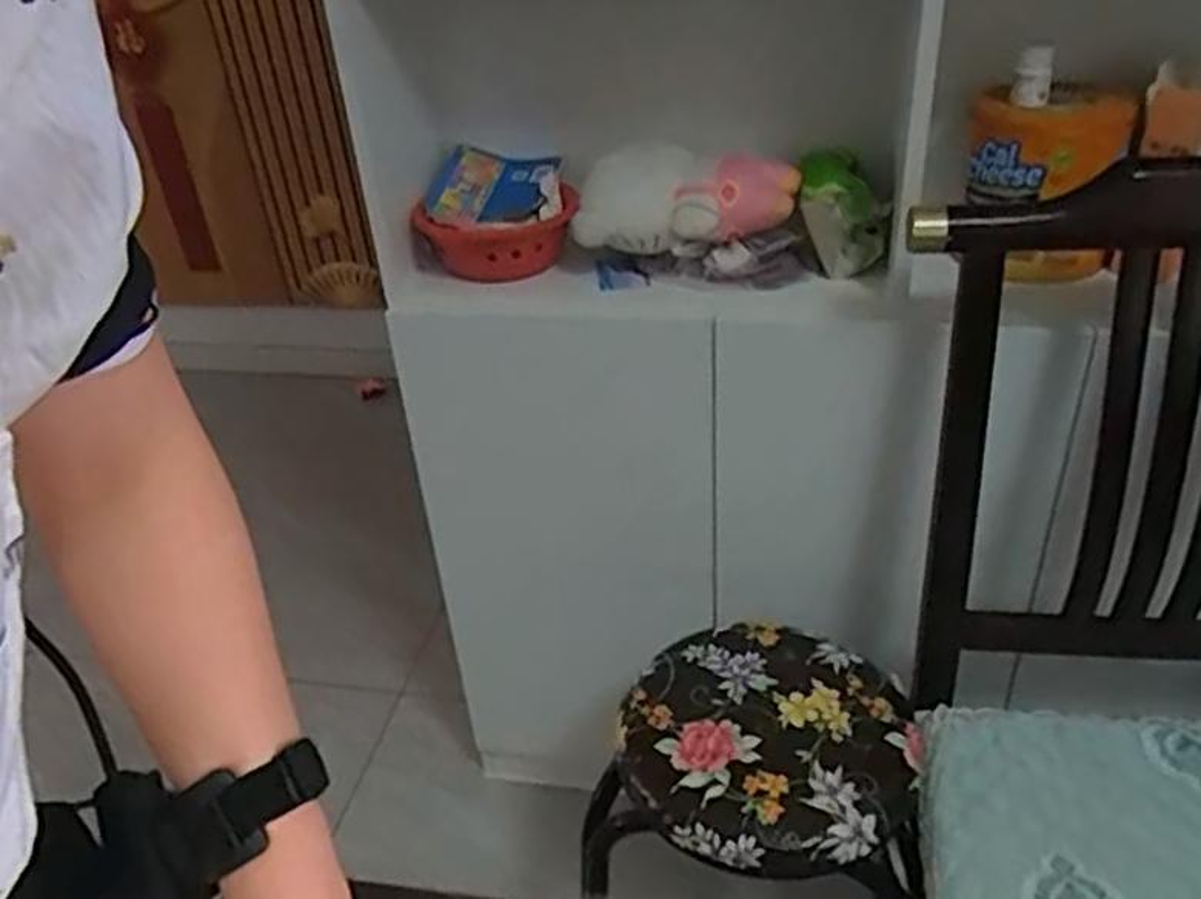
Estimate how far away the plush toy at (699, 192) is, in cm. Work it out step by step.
Edge pixels: (581, 190), (790, 214)
True size ≈ 22.6 cm
Apparent size = √((790 − 581)² + (214 − 190)²) = 210 px
Focal length ≈ 960 px
Depth = focal length × true size / apparent size = 960 × 22.6 / 210 = 103.3 cm
